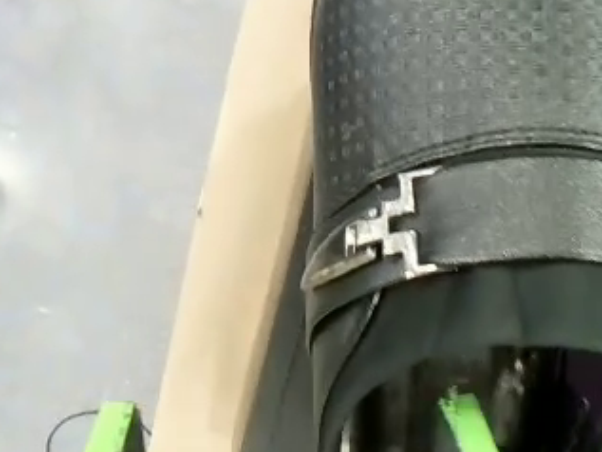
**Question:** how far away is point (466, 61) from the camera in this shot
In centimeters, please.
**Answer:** around 13.5 cm

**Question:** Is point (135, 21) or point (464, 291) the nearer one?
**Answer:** point (464, 291)

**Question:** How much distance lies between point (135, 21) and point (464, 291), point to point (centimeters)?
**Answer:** around 114.8 cm

